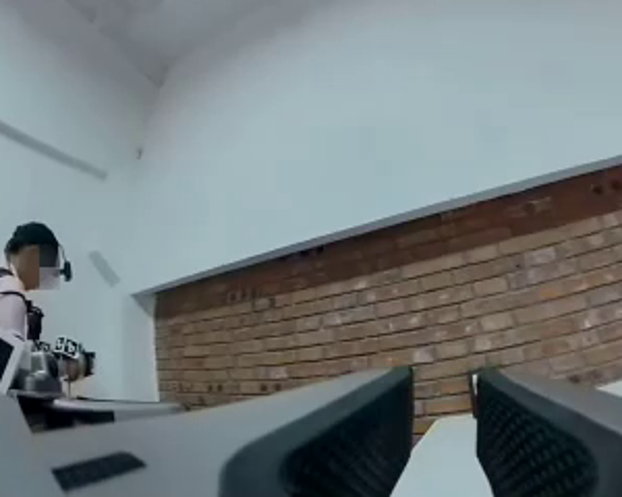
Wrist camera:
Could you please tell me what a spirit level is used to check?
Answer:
A spirit level is used to check whether a surface is perfectly horizontal or vertical.
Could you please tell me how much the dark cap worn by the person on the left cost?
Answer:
I'm sorry, but I can't tell the cap's price from a photo.
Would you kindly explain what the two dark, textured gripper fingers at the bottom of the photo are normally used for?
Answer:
They are normally used for grasping and holding objects.
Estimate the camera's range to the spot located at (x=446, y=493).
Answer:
around 474 millimetres
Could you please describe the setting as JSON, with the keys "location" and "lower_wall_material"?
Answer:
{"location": "indoors", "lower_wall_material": "brick"}
